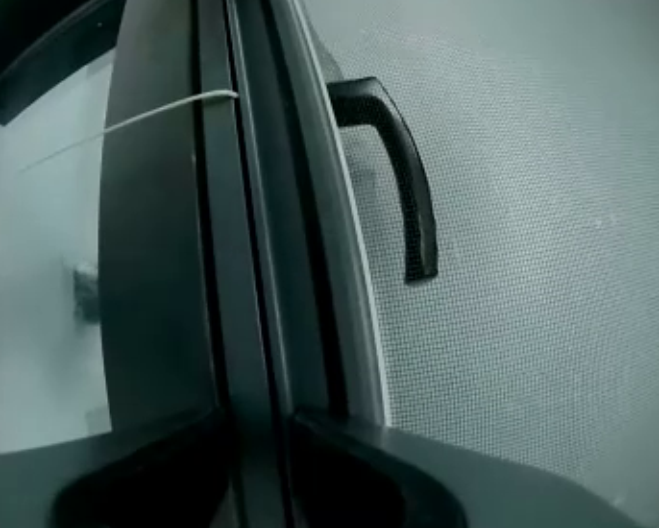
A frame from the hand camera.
What's the camera's distance to the spot at pixel (440, 135)?

19.0 cm or so.

Check whether the distance from the camera to the spot at pixel (269, 429) is below 5.8 cm.

nope

Tell me the distance from the camera to the spot at pixel (519, 300).

It's roughly 17.7 cm from the lens.

Depth-wise, which is further back, the spot at pixel (204, 379) or the spot at pixel (406, 54)?

The spot at pixel (406, 54) is further away.

Along the viewing direction, how far away is the spot at pixel (291, 344)?

Close to 10.0 cm.

Let me know whether the spot at pixel (329, 171) is farther from the camera than 7 cm.

yep

Next, the distance between the spot at pixel (406, 54) and the spot at pixel (440, 135).

My estimate is 7.4 cm.

